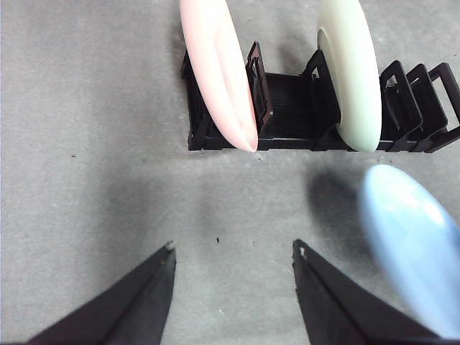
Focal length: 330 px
To be level with the pale green plate @ (350, 72), the gripper must still advance 9.0 inches.
In the wrist camera view, aligning the jaws with the pale green plate @ (350, 72) takes a move of 4.4 inches to the right and 2.0 inches up.
